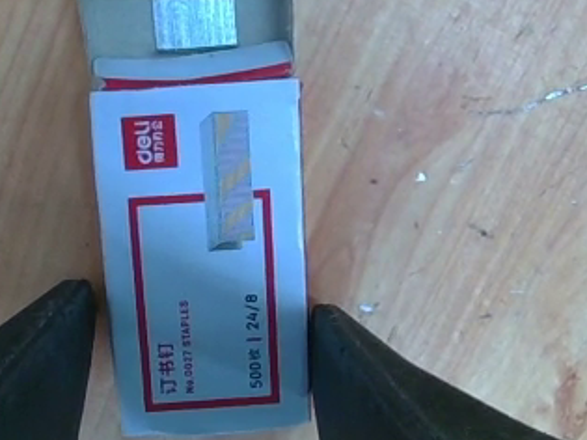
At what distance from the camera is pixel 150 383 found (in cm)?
14.1

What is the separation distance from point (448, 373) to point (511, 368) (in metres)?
0.014

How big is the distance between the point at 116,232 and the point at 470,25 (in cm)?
8.0

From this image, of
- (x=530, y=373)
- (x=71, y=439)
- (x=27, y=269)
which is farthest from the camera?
(x=530, y=373)

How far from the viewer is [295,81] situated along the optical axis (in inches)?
5.31

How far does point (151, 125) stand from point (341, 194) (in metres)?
0.042

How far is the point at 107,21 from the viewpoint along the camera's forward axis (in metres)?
0.135

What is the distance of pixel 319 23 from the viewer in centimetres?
14.4

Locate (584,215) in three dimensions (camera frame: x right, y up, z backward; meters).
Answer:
(0.060, 0.001, -0.160)

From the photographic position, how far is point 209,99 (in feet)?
0.436

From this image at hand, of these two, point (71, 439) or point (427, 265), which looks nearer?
point (71, 439)

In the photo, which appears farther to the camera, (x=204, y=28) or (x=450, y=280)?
(x=450, y=280)

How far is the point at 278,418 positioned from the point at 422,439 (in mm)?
69

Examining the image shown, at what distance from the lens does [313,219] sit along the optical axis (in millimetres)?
151

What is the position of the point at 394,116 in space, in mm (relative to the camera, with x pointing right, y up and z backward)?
(20, 21, -150)

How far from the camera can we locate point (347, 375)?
11.5cm

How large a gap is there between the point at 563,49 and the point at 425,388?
0.085 m

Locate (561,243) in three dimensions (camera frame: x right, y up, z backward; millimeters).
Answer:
(55, -5, -160)

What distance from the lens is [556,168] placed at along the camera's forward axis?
0.157 meters

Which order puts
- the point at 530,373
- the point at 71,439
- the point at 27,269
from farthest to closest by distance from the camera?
1. the point at 530,373
2. the point at 27,269
3. the point at 71,439

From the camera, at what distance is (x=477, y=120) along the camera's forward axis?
0.153 meters

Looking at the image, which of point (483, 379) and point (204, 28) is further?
point (483, 379)
